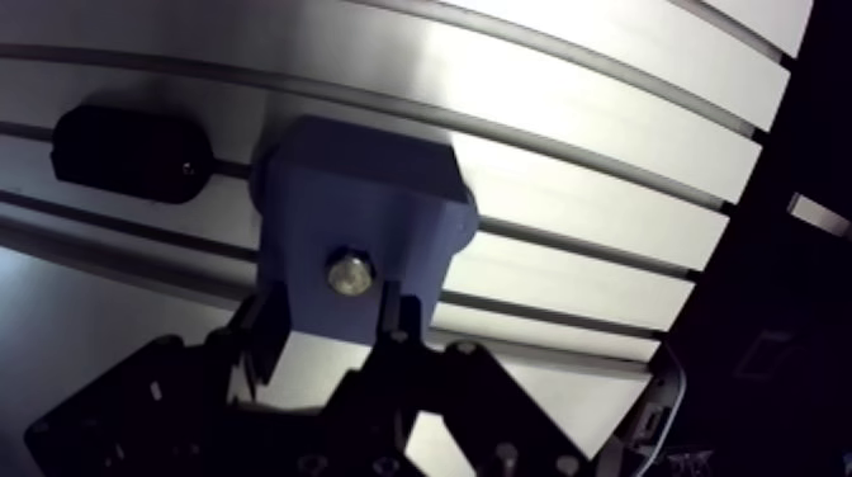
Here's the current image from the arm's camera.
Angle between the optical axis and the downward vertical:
28°
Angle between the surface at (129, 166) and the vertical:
80°
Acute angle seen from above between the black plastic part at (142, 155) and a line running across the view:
15°
